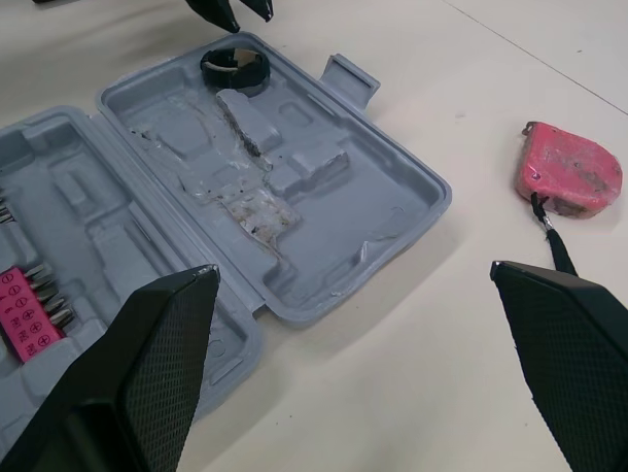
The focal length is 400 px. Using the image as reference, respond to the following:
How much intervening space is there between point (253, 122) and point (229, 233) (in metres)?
0.083

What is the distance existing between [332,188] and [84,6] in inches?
11.05

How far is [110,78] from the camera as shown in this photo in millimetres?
289

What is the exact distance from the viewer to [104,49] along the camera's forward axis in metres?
0.307

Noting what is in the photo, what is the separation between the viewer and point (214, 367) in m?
0.167

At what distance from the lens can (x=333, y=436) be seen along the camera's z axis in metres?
0.167

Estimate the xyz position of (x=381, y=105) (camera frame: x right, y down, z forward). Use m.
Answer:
(0.048, -0.093, 0.287)

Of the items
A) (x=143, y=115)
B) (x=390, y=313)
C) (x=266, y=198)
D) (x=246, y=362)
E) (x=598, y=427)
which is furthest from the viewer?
(x=143, y=115)

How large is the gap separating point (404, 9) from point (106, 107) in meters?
0.266

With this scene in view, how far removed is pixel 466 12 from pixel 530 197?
0.714ft

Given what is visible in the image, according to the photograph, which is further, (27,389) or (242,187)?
(242,187)

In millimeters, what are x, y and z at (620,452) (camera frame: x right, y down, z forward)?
(47, 33, 61)

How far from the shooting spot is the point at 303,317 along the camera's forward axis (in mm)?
177

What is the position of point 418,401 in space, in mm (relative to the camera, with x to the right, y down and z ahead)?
(46, 72, 176)

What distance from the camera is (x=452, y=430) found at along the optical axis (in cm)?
17.0

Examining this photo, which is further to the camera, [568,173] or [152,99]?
[152,99]

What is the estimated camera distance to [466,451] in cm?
16.5

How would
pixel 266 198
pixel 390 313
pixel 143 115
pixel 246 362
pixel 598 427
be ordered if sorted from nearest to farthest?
pixel 598 427, pixel 246 362, pixel 390 313, pixel 266 198, pixel 143 115

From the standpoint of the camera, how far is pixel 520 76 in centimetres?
31.2

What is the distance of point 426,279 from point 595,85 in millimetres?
237

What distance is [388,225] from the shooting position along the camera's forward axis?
21.9 centimetres

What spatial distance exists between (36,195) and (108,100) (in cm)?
7.4

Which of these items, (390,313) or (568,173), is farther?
(568,173)
